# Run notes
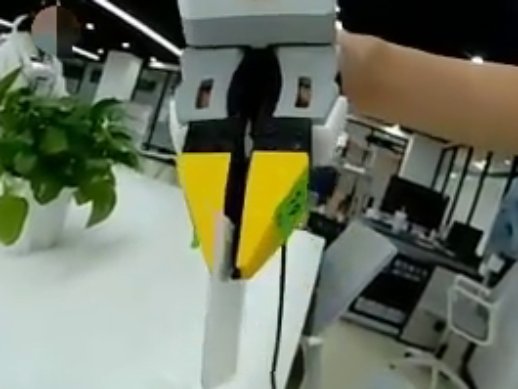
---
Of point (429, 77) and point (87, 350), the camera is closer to point (429, 77).
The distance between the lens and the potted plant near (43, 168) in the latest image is 62.9 centimetres.
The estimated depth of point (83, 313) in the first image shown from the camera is 52.4 centimetres.
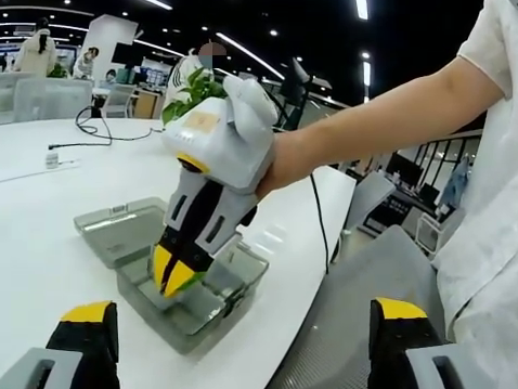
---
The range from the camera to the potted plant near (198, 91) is 70.9 centimetres.
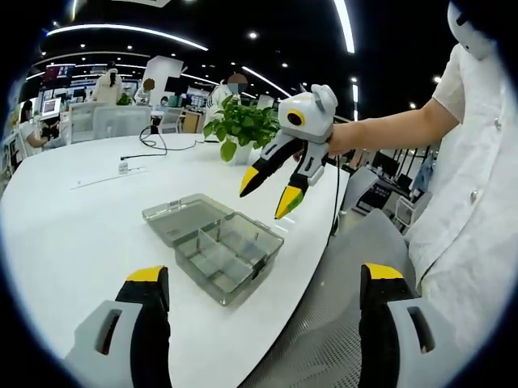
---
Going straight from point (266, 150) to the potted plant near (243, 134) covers 48.5 centimetres.
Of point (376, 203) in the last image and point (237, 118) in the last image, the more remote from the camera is point (376, 203) in the last image.
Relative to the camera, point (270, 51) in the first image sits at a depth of 20.4 centimetres.
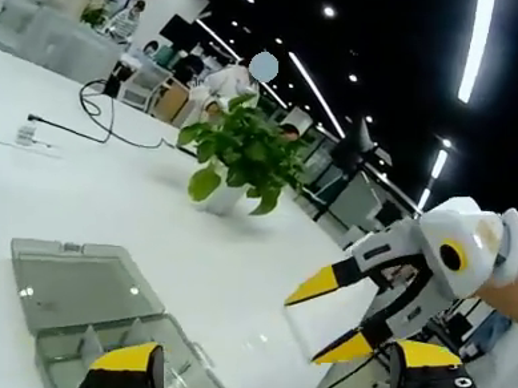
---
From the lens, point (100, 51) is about 92.7 centimetres away.
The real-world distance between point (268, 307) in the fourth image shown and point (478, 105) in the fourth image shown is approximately 367.6 centimetres.
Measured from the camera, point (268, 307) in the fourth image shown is 53.8 centimetres away.
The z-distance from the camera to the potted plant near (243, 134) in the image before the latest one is 71.0 centimetres.
